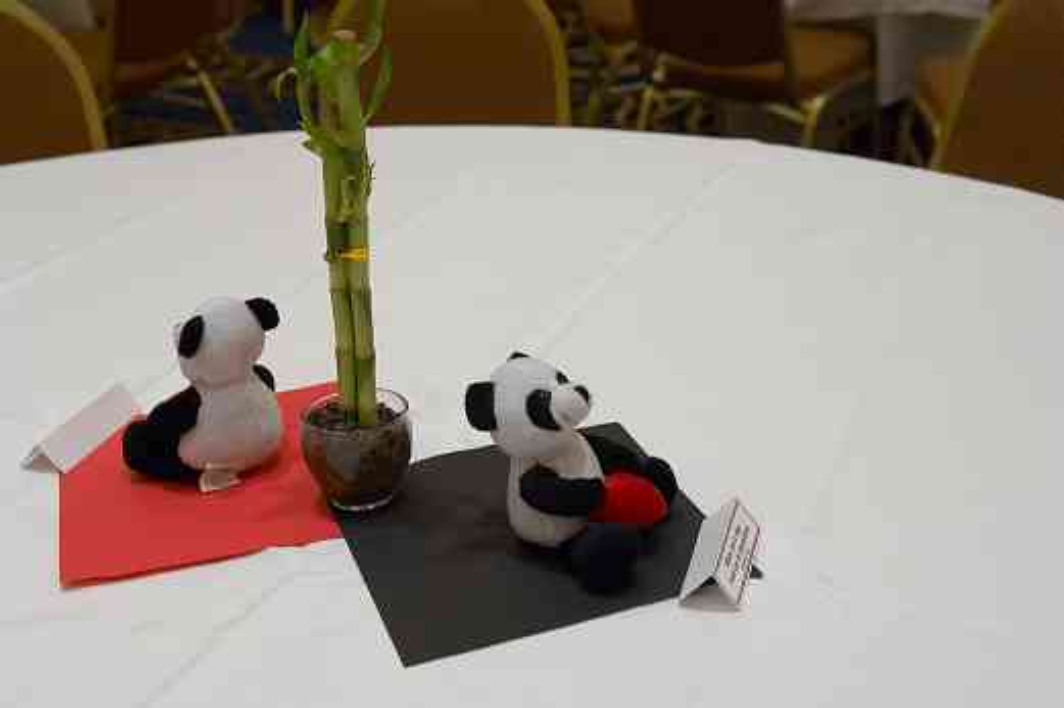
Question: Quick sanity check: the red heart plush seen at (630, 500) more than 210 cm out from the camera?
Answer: No.

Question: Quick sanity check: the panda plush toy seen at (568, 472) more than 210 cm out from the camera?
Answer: No.

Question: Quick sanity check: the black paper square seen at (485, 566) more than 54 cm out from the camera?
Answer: Yes.

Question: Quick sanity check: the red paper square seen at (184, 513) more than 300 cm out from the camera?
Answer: No.

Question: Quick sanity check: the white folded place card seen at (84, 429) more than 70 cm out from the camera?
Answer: Yes.

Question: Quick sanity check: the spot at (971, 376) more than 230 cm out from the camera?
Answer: No.

